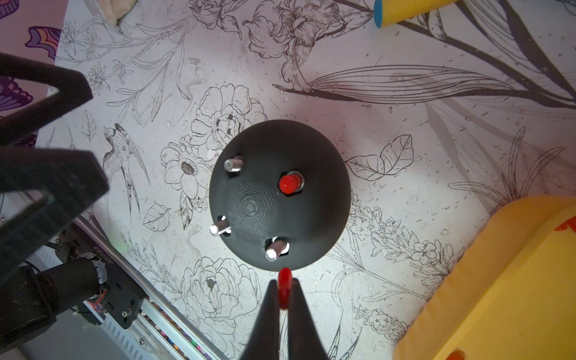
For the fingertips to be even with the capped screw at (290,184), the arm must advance 0.04 m.
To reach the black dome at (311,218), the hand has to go right.
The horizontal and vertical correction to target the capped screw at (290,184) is 0.00 m right and 0.03 m up.
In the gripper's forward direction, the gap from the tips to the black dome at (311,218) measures 0.04 m.
